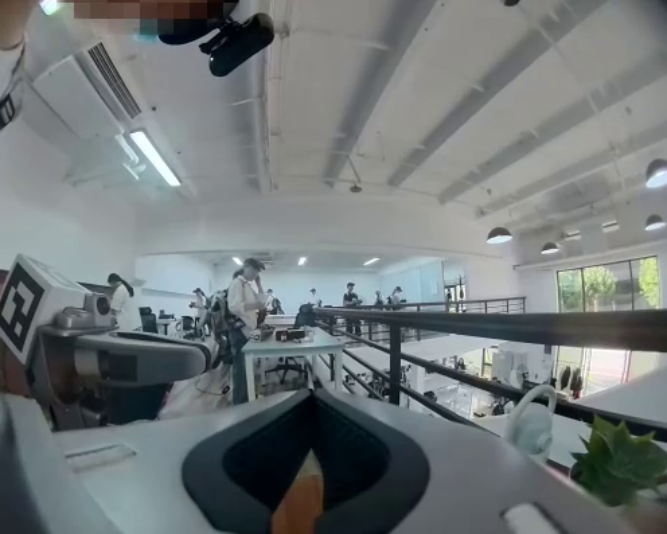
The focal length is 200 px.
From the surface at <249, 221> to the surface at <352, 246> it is 2.10 m.
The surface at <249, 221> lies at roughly 3.69 m from the camera.
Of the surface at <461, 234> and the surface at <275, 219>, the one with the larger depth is the surface at <461, 234>.
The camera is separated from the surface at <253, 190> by 3.81 m.
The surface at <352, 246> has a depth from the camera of 4.15 m.
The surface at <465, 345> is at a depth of 4.25 m.
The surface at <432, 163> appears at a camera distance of 3.58 m.
